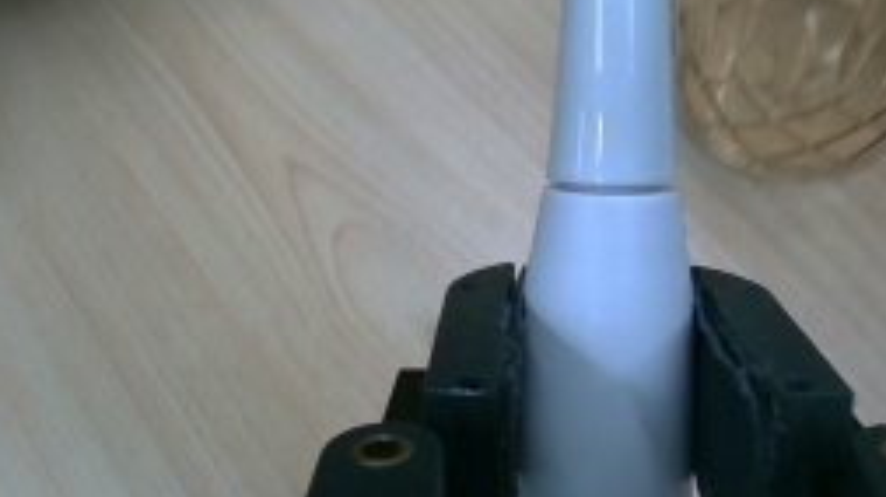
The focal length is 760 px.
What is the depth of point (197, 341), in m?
0.211
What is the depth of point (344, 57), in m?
0.244
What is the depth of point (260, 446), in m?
0.198
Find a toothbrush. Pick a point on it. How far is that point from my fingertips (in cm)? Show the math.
Where the fingertips would meet: at (594, 324), depth: about 11.2 cm
Toothbrush: at (604, 428), depth: about 8.9 cm
Forward = object depth - fingertip depth = 8.9 - 11.2 = -2.3 cm
Right of the fingertips: about -0.1 cm
Down from the fingertips: about 1.1 cm
Total distance = sqrt(forward^2 + right^2 + down^2) = sqrt((-2.3)^2 + (-0.1)^2 + 1.1^2) = 2.6 cm
